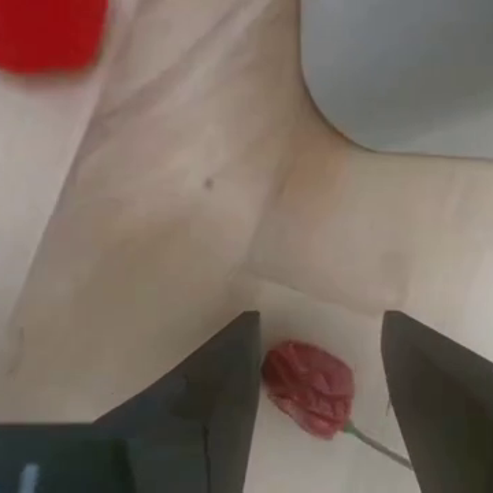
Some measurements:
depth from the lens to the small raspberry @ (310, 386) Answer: 11.3 centimeters
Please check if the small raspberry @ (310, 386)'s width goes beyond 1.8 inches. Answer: no
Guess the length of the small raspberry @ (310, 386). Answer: 2.8 centimeters
